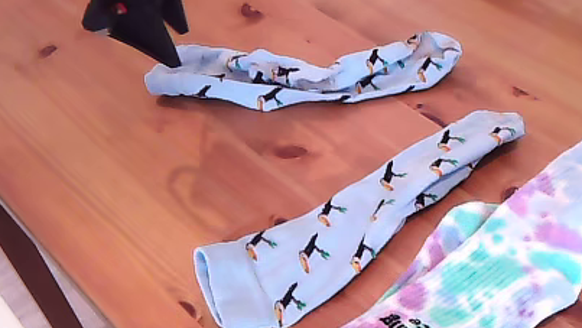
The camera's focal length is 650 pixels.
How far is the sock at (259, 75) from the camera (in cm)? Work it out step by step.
Physical span ≈ 27.9 cm
Edge pixels: (145, 82), (453, 65)
Span in pixels = sqrt((453 - 145)^2 + (82 - 65)^2) = 308 px
Depth = focal length * physical span / span in pixels = 650 * 27.9 / 308 = 58.9 cm
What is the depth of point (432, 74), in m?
0.601
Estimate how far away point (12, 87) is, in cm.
60.7
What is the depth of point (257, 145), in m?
0.560
